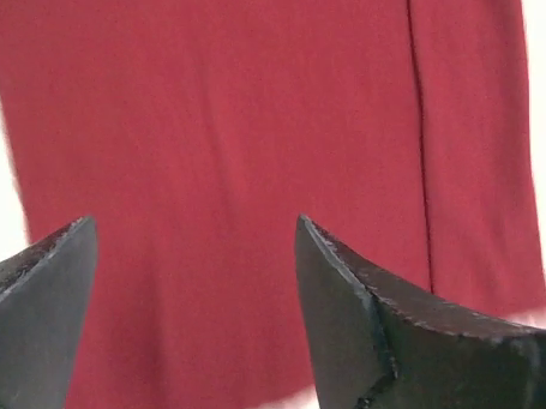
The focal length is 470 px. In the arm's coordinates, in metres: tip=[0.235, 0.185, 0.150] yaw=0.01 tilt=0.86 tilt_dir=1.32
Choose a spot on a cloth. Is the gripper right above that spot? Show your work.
Cloth: pixel (228, 59)
Spot straight below the gripper: (138, 188)
Error right in the picture ≈ 0.056 m
Error up in the picture ≈ 0.079 m
Picture right, in the arm's axes = (cos(yaw), sin(yaw)) = (cos(0.01), sin(0.01)) = (1.000, 0.010)
Picture up, in the arm's axes = (-sin(yaw), cos(yaw)) = (-0.010, 1.000)
Move = error right × picture right + error up × picture up = 0.056 × (1.000, 0.010) + 0.079 × (-0.010, 1.000) = (0.055, 0.080) m
New position = tip + move = (0.235, 0.185) + (0.055, 0.080) = (0.290, 0.265) m
Distance to move = √(0.055² + 0.080²) = 0.097 m
Lined up (within 0.02 m)? 0.097 ≥ 0.02, so no
